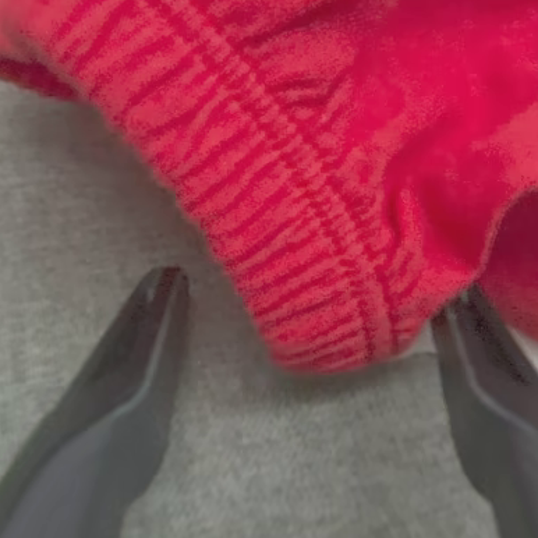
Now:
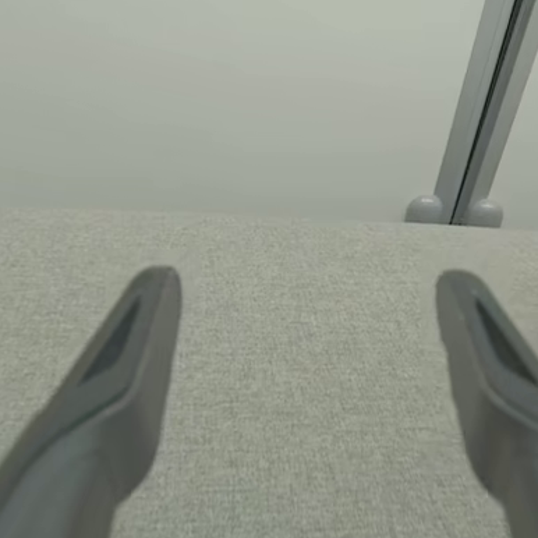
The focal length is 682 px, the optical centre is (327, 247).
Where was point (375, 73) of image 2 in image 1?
out of view
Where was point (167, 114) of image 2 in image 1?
out of view
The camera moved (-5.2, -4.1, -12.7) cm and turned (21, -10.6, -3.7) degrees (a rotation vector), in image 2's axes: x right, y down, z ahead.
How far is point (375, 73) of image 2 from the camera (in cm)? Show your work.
Match in image 1: out of view, so can't triangulate
Depth by eye: about 65.9 cm
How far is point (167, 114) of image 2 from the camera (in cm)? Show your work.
Match in image 1: out of view, so can't triangulate
Depth by eye: about 65.8 cm
